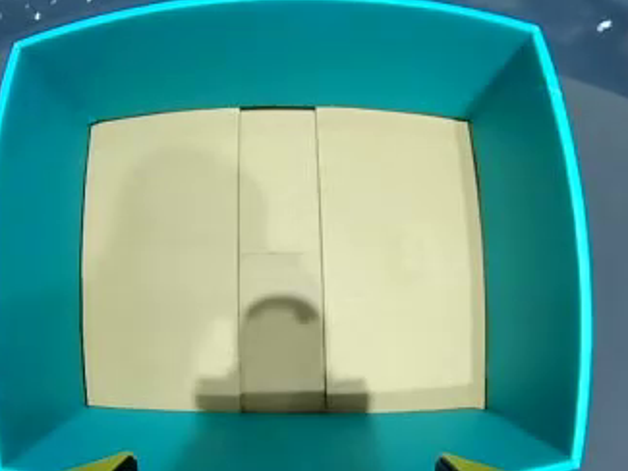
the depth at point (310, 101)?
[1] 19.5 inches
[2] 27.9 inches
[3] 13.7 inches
3
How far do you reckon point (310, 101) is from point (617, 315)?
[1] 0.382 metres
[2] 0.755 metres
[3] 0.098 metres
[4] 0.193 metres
1
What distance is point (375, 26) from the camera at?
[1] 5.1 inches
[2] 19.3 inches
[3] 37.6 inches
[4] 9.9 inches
4
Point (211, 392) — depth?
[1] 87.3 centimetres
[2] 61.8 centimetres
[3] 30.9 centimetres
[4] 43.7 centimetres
3
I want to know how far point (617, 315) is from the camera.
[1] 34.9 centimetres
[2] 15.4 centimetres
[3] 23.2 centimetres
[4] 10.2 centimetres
1
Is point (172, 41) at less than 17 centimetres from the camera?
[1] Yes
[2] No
2
